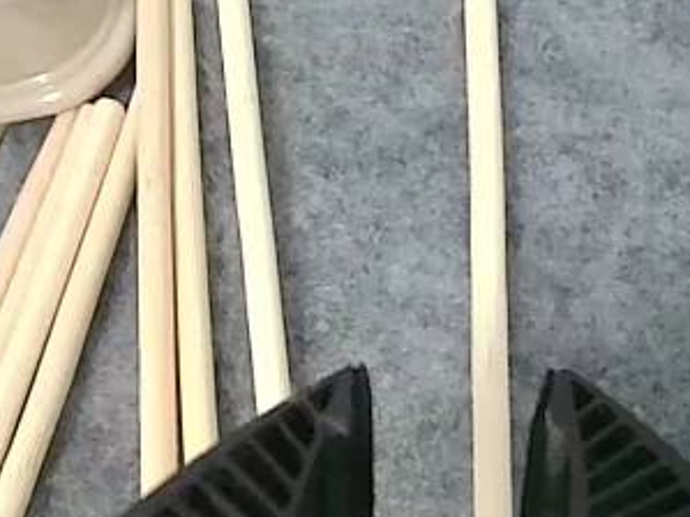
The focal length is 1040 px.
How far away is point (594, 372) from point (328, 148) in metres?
0.062

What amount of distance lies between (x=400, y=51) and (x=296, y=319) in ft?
0.175

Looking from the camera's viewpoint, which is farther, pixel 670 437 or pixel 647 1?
pixel 647 1

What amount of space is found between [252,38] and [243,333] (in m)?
0.058

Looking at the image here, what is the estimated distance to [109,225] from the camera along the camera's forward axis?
18.9 cm

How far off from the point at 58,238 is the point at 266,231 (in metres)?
0.037

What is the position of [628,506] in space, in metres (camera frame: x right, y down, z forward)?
(0.030, 0.026, 0.107)

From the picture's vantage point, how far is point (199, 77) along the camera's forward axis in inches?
7.87

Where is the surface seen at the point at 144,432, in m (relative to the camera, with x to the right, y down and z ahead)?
(-0.032, 0.028, 0.174)

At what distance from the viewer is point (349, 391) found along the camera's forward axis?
0.127 m

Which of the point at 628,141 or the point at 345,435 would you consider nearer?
the point at 345,435

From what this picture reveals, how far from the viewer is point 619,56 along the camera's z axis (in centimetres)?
17.9

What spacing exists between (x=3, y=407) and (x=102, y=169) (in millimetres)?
45

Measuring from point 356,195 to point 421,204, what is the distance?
0.012 metres

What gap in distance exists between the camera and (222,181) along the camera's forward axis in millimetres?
192

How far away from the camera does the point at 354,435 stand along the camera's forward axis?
0.395 feet

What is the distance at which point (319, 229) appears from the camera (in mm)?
184

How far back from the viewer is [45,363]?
0.183 metres

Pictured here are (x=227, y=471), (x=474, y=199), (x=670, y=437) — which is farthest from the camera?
(x=474, y=199)

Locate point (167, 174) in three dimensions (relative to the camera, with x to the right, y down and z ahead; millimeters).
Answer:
(-31, -15, 189)

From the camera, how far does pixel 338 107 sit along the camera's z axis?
0.191m

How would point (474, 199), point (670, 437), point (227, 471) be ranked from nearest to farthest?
point (227, 471), point (670, 437), point (474, 199)

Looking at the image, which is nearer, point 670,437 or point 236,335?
point 670,437
